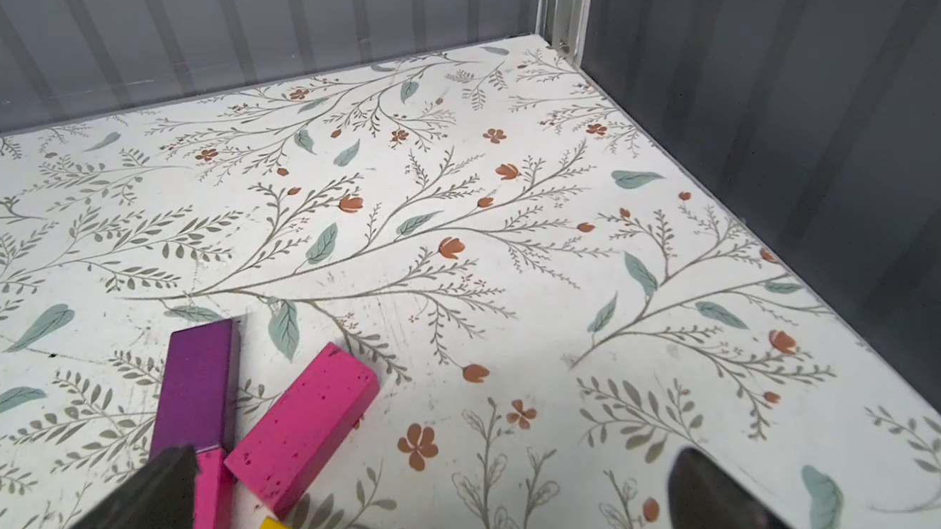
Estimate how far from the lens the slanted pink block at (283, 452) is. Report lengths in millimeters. About 187 millimeters.
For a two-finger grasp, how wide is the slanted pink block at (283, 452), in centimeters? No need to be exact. 3 centimeters, roughly.
